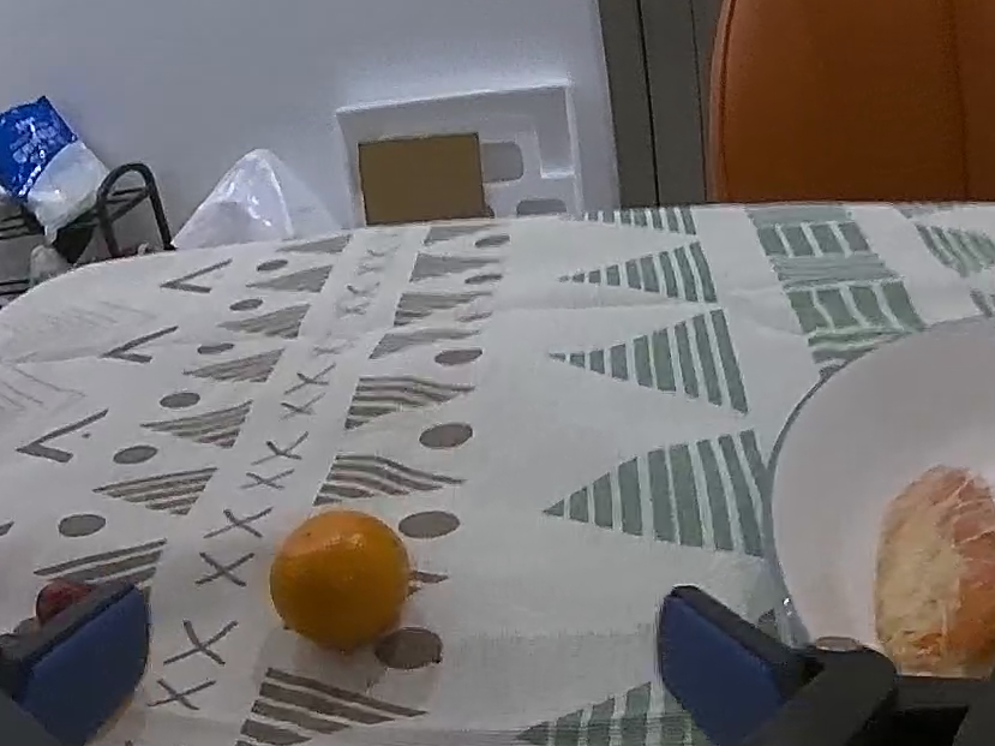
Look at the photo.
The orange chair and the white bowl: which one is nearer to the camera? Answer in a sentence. For the orange chair versus the white bowl, closer to the camera is the white bowl.
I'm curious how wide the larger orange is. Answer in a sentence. To grasp the larger orange, the gripper must open about 38 mm.
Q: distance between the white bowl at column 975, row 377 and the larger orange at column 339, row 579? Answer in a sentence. Measured in 3D, the distance from the white bowl to the larger orange is 202 mm.
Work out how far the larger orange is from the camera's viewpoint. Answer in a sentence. The estimated depth of the larger orange from the camera is 228 mm.
